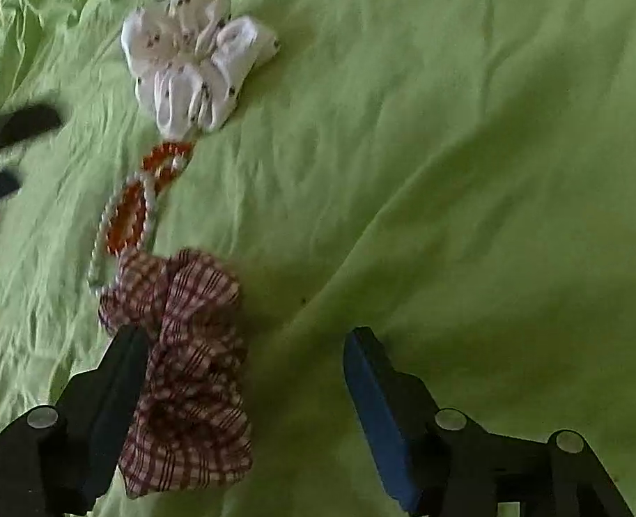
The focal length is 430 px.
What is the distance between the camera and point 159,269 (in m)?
0.142

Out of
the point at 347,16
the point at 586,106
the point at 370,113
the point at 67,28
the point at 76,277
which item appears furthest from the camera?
the point at 67,28

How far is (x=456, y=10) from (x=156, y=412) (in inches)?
7.09

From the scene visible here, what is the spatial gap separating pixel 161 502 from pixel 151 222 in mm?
133

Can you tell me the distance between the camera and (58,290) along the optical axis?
0.736ft

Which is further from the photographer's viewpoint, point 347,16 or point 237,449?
point 347,16

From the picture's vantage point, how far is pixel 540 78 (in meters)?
0.119

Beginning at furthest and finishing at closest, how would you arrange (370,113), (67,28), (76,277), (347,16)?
(67,28), (76,277), (347,16), (370,113)

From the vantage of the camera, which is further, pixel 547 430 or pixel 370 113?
pixel 370 113

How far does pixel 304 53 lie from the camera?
18.6 centimetres

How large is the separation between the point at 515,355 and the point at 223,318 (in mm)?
86

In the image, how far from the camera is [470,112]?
0.428 ft

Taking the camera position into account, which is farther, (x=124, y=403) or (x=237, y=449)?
(x=237, y=449)

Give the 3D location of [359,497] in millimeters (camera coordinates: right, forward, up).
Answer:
(14, 111, -69)

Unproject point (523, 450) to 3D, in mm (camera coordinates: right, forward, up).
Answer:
(44, 76, -40)

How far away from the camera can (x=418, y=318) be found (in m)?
0.121

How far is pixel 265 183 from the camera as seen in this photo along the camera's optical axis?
0.173m

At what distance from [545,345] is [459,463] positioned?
48 mm

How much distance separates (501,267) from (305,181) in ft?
0.269

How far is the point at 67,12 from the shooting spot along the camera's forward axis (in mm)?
406

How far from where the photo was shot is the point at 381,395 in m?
0.091

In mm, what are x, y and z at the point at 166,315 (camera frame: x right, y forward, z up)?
(-48, 130, -19)

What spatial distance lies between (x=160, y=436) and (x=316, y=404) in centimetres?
4.8
